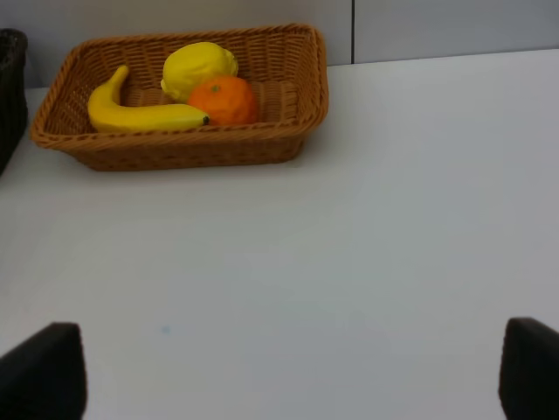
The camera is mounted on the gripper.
Measured from the camera, the farther of pixel <173, 405> and pixel <68, 85> is pixel <68, 85>.
Pixel <96, 27> lies at a distance from pixel <542, 17> of about 53 centimetres.
Pixel <287, 153> lies at roughly 55 centimetres from the camera.
Pixel <333, 82> is at a depth of 65 centimetres.
The actual distance between pixel <333, 82> and pixel <68, 85> is close to 31 centimetres.
Pixel <225, 87> sits 54 centimetres from the camera.
Relative to the camera, pixel <542, 17> sits at a depth of 62 centimetres.
